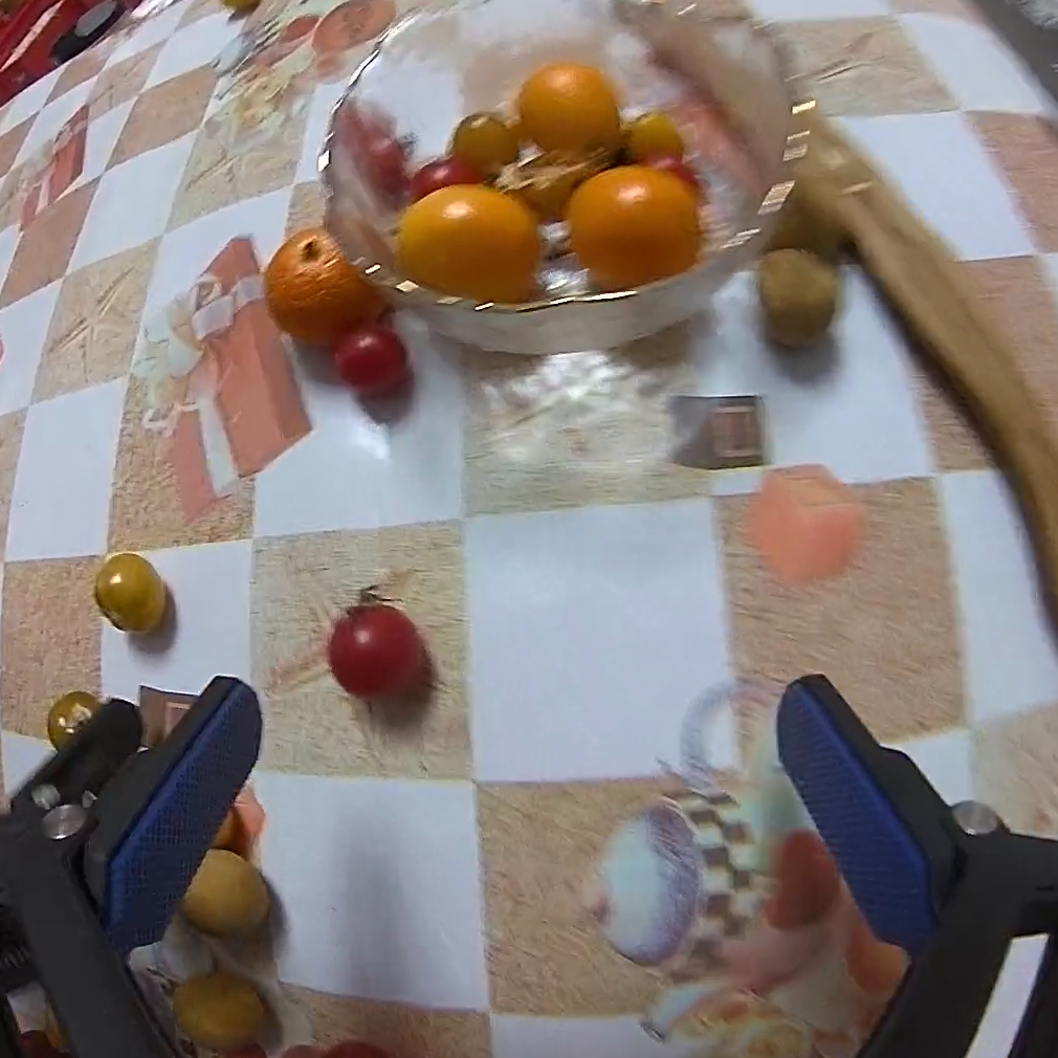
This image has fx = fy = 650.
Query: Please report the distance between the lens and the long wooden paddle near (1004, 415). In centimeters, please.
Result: It's 13.2 cm away.
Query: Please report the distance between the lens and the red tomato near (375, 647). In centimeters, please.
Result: It's 14.1 cm away.
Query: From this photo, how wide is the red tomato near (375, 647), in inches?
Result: roughly 0.9 in
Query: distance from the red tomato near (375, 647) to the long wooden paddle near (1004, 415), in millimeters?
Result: Roughly 169 mm in a straight line.
